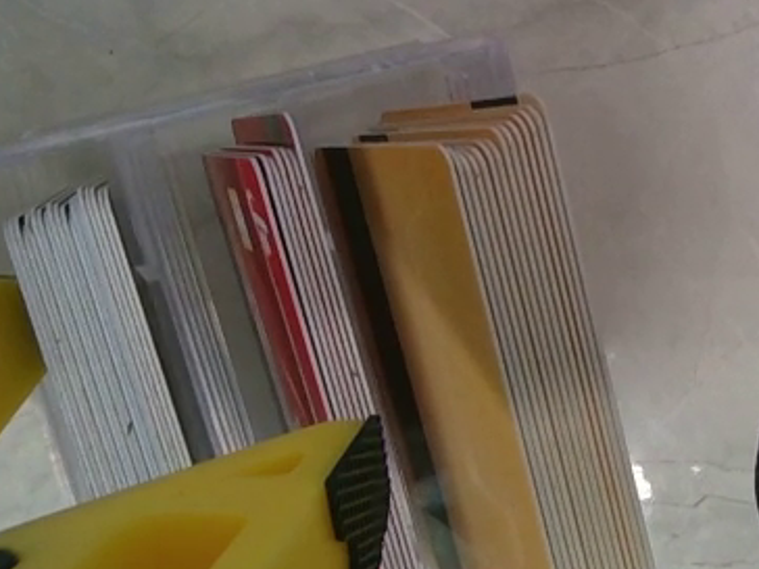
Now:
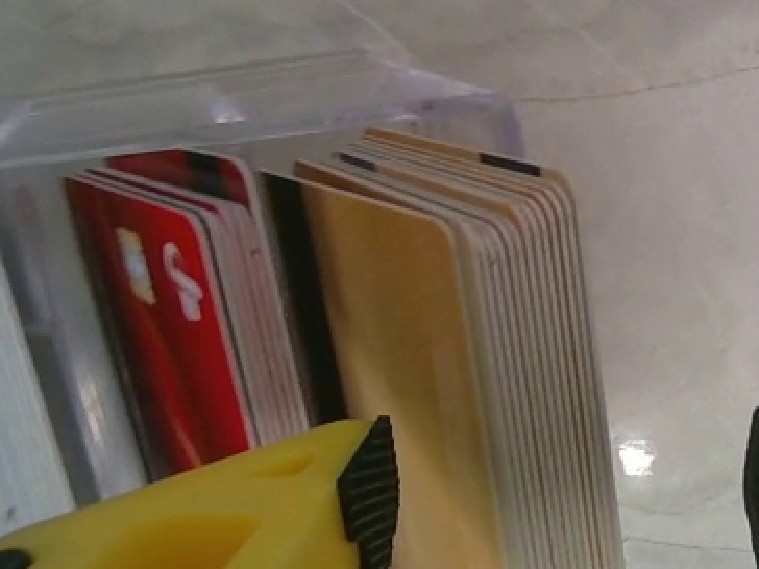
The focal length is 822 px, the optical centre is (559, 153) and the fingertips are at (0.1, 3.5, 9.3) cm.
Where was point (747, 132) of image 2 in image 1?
out of view
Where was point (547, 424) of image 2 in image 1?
[542, 327]
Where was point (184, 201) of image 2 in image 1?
[250, 151]
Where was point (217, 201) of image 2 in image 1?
[272, 147]
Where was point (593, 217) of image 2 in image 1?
[634, 176]
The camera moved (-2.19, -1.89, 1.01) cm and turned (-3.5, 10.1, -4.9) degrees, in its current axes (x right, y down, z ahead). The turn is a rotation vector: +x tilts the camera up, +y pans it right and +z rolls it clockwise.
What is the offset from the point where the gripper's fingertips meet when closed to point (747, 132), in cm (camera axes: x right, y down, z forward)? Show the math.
Match in image 1: out of view, so can't triangulate
Estimated depth ≈ 16.8 cm
Right of the camera = (x − centre x) × depth ÷ focal length = (747 − 559) × 16.8 ÷ 822 = 3.8 cm
Down from the camera = (y − centre y) × depth ÷ focal length = (132 − 153) × 16.8 ÷ 822 = -0.4 cm
From the fingertips = (right, down, depth) − fingertips = (3.8, -0.4, 16.8) − (0.1, 3.5, 9.3) = (3.7, -3.9, 7.5) cm
If I closed now, would that point be between the fingertips? no
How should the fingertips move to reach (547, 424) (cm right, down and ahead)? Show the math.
Match in image 1: (542, 327)
Lens distortion: small
Corrected for the turn = (542, 327) rotated by (3.5, -10.1, 4.9) degrees = (383, 270)
Disparity in x = 383 − 547 = -164 px
Pixels from centre = 383 − 559 = -176 px
Depth = (focal length × move right − pixels from centre × move ahead) ÷ disparity = (822 × (-2.19) − (-176) × 1.01) ÷ (-164) = (-1800.18 − (-177.76)) ÷ (-164) = -1622.42 ÷ (-164) = 9.9 cm
Right of the camera = (x − centre x) × depth ÷ focal length = (547 − 559) × 9.9 ÷ 822 = -0.1 cm
Down from the camera = (y − centre y) × depth ÷ focal length = (424 − 153) × 9.9 ÷ 822 = 3.3 cm
From the fingertips = (right, down, depth) − fingertips = (-0.1, 3.3, 9.9) − (0.1, 3.5, 9.3) = (-0.2, -0.2, 0.6) cm
If I closed now, would that point be between the fingertips? maybe
